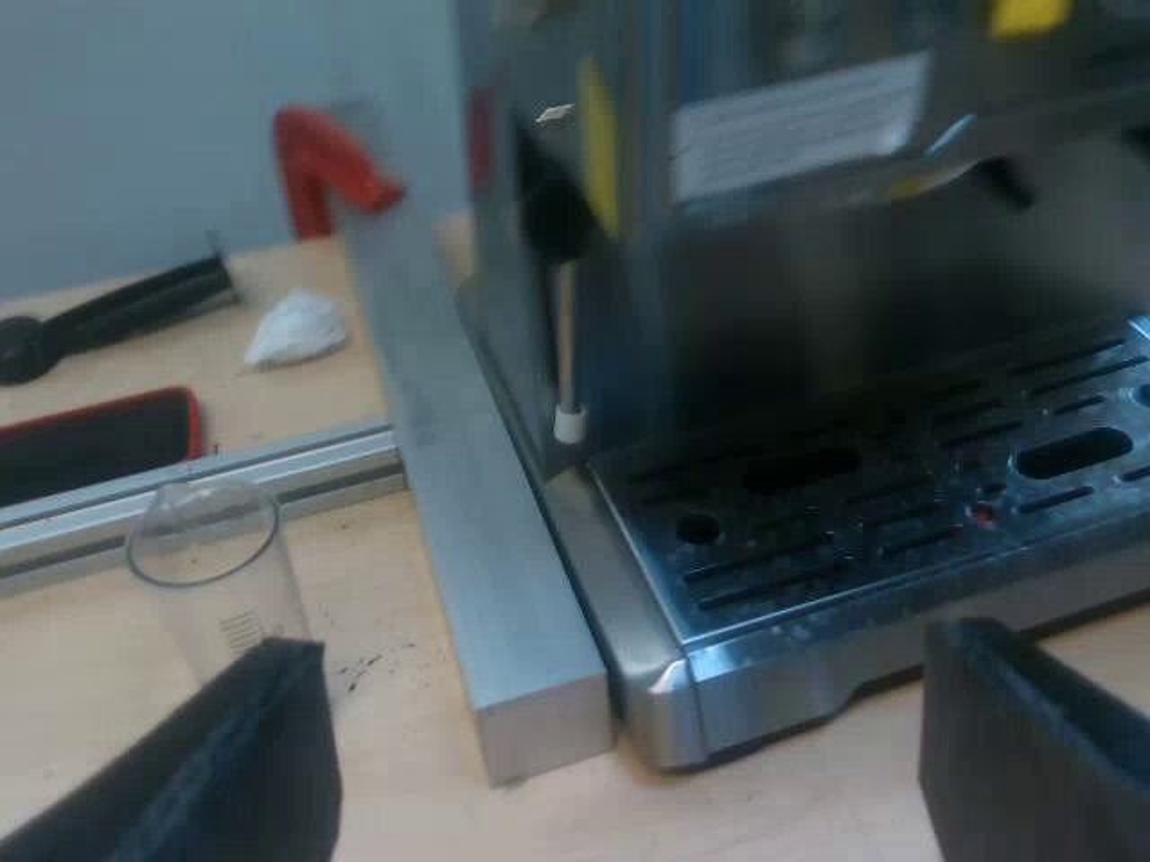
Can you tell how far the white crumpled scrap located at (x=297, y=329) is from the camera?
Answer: The depth at the white crumpled scrap located at (x=297, y=329) is 64.3 centimetres.
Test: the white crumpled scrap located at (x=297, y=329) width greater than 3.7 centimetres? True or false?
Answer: True
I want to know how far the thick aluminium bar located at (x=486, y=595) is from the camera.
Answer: The estimated depth of the thick aluminium bar located at (x=486, y=595) from the camera is 43.6 centimetres.
